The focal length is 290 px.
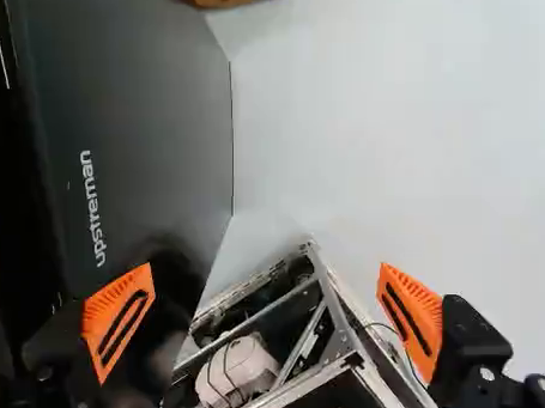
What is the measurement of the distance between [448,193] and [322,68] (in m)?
0.568

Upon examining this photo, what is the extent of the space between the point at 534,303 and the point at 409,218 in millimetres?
618

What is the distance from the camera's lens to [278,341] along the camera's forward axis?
660 mm

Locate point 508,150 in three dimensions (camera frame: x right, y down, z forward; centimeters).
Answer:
(74.5, -17.0, 92.7)

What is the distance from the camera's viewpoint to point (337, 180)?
0.927 m

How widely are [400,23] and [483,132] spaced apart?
41.9 centimetres

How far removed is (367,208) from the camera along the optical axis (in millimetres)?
954

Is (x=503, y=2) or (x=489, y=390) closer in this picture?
(x=489, y=390)

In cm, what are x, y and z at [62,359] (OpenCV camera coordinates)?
(-8.0, 6.0, 10.5)

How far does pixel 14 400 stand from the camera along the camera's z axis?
0.097 m

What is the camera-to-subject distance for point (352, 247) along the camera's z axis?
3.233ft

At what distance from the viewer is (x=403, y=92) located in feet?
2.871

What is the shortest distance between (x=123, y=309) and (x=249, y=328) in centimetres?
60.0

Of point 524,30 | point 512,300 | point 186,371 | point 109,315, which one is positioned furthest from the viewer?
point 512,300

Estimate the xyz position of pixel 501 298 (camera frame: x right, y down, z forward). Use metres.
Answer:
(0.835, 0.347, 1.061)

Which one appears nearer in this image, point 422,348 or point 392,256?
point 422,348

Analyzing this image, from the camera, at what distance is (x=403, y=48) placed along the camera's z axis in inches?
33.29

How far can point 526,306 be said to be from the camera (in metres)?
1.074

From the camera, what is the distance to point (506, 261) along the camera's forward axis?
3.363ft

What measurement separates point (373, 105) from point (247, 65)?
394 mm

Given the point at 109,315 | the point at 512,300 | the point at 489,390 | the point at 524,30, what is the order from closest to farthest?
the point at 489,390 → the point at 109,315 → the point at 524,30 → the point at 512,300

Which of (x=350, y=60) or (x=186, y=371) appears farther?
(x=350, y=60)

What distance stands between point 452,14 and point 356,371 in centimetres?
96.1
